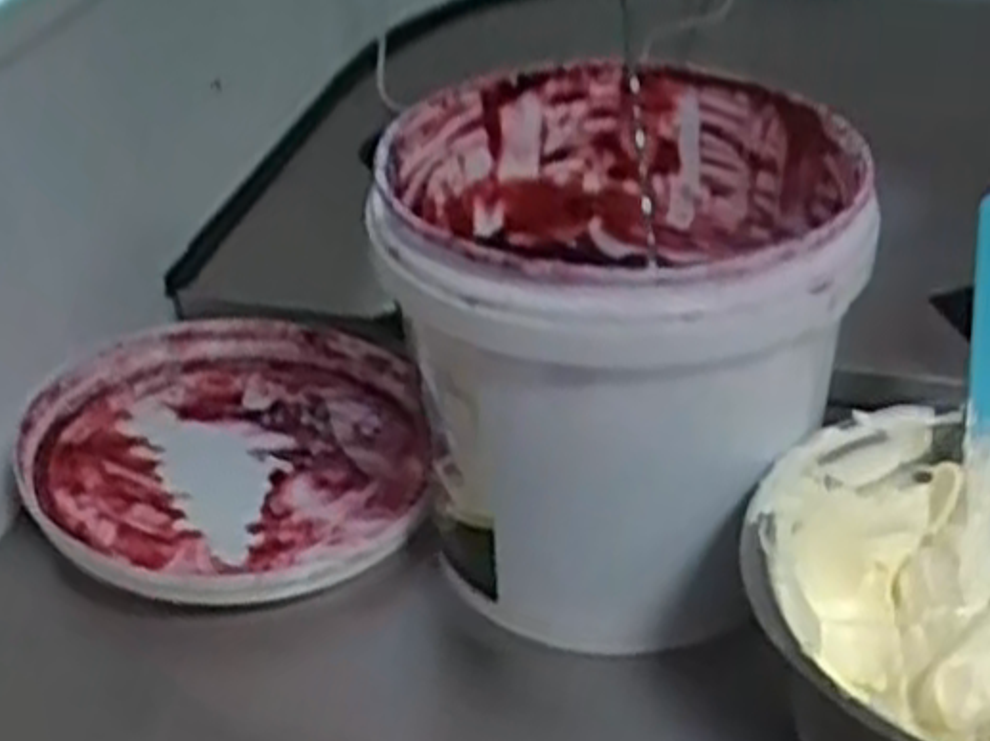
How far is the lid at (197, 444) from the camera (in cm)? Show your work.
Endpoints: (13, 463), (430, 463)
Physical span ≈ 20.8 cm
Span in pixels = 430 - 13 = 417 px
Focal length ≈ 1440 px
Distance = focal length * physical span / span in pixels = 1440 * 20.8 / 417 = 71.8 cm
